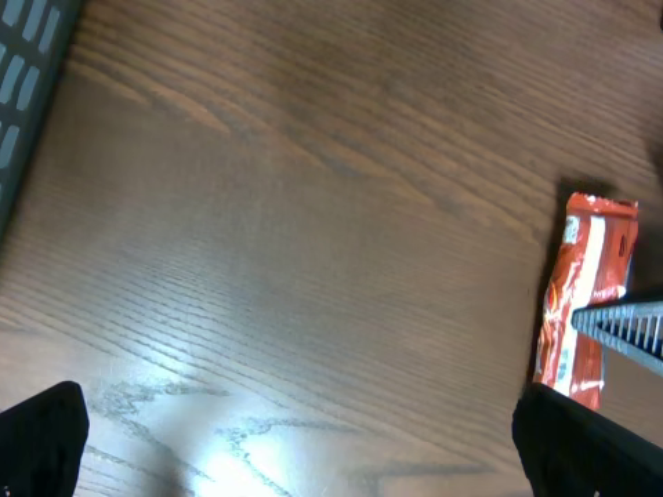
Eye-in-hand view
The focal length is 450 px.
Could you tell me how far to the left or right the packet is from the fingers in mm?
212 millimetres to the right
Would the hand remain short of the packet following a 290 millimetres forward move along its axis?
No
